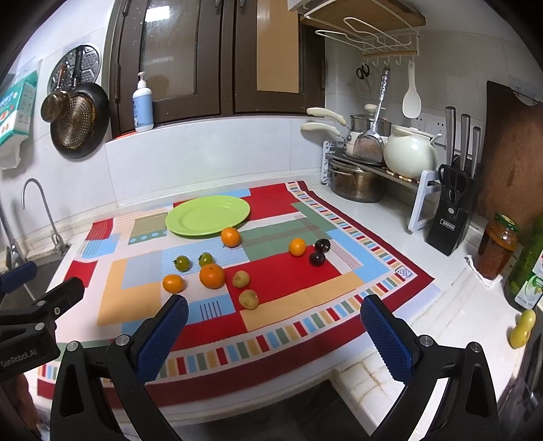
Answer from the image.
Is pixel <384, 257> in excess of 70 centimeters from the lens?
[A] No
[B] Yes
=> A
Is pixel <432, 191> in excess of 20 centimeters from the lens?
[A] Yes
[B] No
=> A
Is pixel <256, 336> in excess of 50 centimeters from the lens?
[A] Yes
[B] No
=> B
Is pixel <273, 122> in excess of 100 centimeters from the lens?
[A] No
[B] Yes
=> A
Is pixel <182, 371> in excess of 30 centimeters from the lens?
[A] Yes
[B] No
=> B
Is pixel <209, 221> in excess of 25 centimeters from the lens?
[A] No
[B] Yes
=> B
